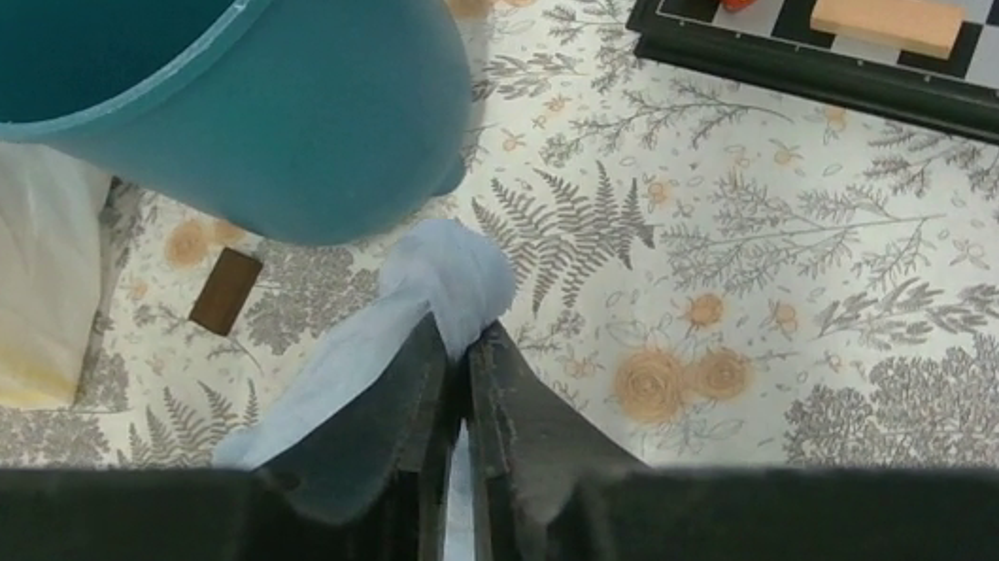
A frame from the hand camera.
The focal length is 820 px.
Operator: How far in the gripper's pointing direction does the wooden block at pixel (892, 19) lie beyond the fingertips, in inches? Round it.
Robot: 12 in
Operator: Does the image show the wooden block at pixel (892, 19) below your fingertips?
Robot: no
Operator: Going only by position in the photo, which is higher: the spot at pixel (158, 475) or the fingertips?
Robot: the fingertips
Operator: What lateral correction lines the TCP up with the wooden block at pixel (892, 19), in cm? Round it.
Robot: 24 cm right
